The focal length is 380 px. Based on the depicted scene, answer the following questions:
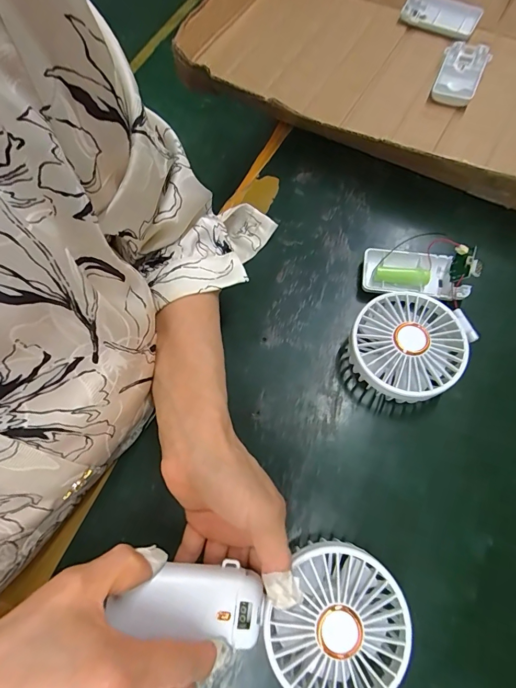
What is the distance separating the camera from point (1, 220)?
0.138 metres

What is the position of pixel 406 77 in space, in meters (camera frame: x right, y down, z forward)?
(0.185, -0.331, 0.466)

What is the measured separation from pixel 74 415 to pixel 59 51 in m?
0.172

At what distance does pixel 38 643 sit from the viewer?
0.164 metres

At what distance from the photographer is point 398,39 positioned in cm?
47.8

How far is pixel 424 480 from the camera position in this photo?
0.949ft

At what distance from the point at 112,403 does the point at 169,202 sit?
14.5cm

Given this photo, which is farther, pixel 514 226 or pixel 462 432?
pixel 514 226

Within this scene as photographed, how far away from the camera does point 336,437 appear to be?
0.304 meters

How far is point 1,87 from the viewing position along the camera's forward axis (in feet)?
0.491

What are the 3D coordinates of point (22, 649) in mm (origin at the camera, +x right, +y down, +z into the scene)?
(-102, 132, 162)

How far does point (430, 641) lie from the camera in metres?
0.253

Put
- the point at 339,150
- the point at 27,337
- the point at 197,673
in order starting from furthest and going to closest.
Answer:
the point at 339,150 → the point at 197,673 → the point at 27,337

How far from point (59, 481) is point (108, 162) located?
0.612 ft

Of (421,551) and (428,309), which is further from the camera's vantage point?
(428,309)

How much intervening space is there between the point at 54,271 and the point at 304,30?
54.5 cm

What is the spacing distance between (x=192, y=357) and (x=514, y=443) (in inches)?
10.38

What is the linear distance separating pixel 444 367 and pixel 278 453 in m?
0.144

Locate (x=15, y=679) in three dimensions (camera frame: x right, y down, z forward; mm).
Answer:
(-100, 138, 155)

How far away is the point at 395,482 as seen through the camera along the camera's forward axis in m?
0.290

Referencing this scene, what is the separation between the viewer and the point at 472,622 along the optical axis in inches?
10.07

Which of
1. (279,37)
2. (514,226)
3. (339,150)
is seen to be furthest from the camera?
(279,37)
